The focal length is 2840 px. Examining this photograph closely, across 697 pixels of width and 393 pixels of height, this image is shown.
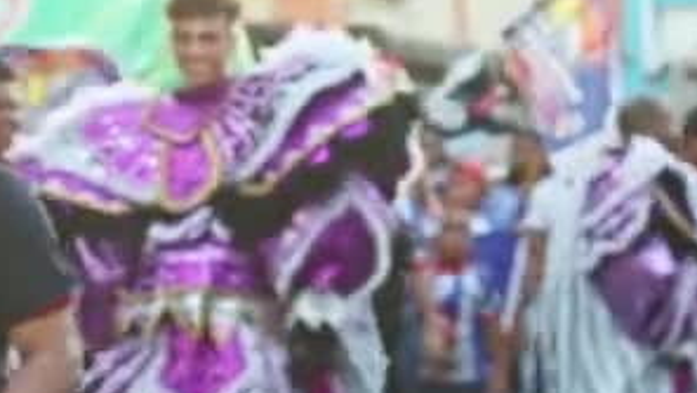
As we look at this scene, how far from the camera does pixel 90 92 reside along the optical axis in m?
6.60

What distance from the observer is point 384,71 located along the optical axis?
6.54m

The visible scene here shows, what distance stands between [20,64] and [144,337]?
5807mm

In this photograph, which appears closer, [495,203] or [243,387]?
[243,387]

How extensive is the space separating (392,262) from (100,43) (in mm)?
7310

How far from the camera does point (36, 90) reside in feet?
39.3

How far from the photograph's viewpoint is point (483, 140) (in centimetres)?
1728

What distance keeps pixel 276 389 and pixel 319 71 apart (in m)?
0.74

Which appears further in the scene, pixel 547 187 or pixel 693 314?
pixel 547 187

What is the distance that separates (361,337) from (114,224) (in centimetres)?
67

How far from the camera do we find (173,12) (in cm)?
639

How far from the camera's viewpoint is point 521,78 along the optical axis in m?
15.3

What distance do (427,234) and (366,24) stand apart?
486 inches

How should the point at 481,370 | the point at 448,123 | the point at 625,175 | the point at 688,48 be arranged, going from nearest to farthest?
the point at 625,175
the point at 481,370
the point at 448,123
the point at 688,48

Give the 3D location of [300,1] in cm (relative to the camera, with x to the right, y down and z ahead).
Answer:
(-41, -164, 2393)

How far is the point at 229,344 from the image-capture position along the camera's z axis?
20.2 feet

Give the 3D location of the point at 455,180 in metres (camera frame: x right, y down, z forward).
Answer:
(0.43, -0.07, 11.43)

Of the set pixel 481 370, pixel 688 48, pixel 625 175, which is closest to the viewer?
pixel 625 175

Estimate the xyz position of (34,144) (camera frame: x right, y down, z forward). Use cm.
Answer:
(-72, -12, 651)

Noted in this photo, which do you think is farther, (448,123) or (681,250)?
(448,123)

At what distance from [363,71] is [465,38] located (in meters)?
20.8

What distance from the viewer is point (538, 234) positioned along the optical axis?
11.5m

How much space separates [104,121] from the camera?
646 centimetres
